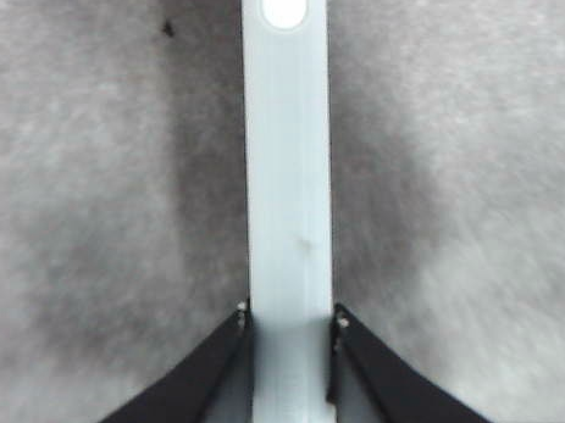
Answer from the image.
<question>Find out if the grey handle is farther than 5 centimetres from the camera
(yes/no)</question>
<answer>Yes.</answer>
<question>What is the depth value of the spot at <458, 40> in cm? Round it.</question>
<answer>Roughly 15 centimetres.</answer>
